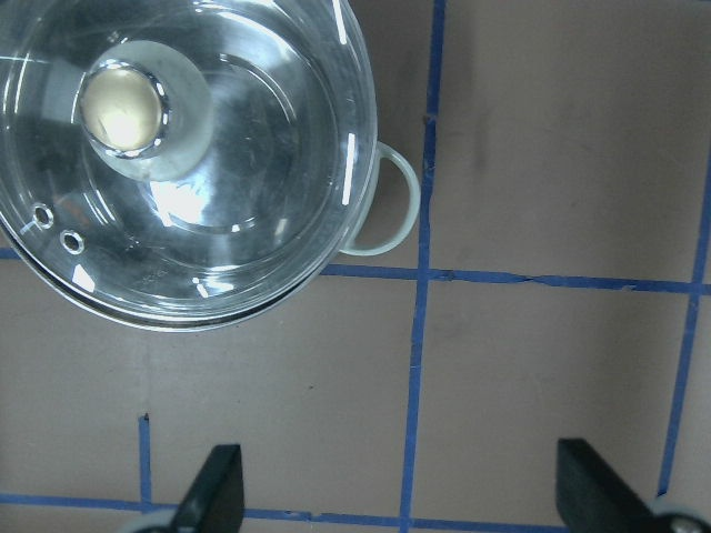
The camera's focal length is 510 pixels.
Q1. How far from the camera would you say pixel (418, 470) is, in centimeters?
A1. 47.2cm.

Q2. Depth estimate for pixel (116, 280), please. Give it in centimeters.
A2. About 33.5cm from the camera.

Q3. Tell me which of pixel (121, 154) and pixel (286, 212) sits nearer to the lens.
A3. It's pixel (121, 154).

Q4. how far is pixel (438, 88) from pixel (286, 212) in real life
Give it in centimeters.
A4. Close to 16.2cm.

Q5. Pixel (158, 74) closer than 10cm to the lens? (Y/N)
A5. N

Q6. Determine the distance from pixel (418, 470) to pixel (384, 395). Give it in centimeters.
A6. Looks like 7.9cm.

